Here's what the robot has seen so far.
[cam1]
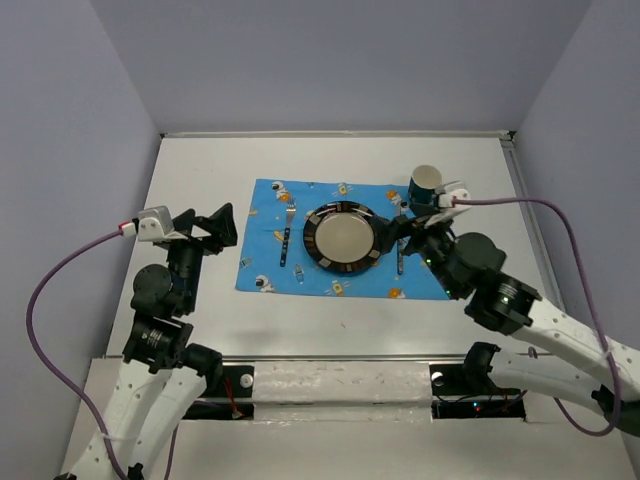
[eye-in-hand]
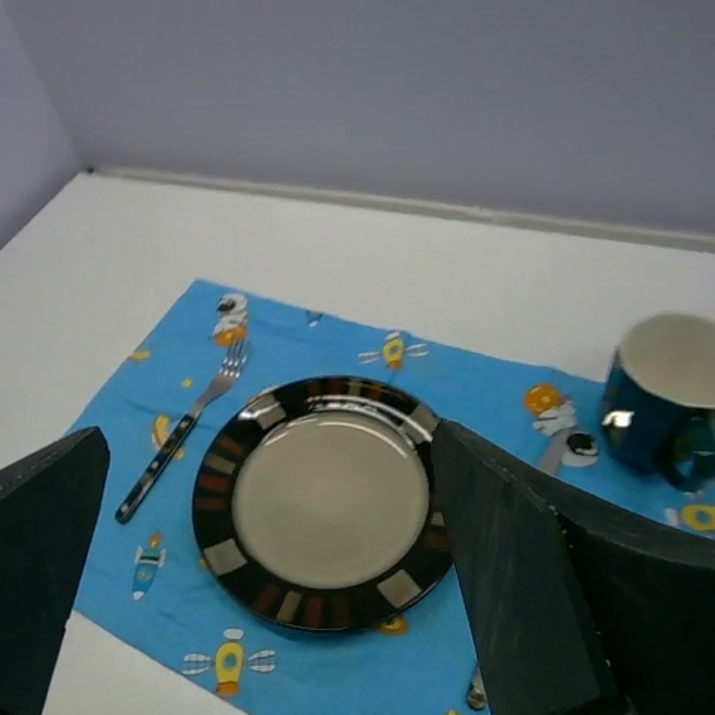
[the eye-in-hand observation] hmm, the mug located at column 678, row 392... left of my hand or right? right
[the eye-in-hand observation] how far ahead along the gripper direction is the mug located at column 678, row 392 roughly 145 millimetres
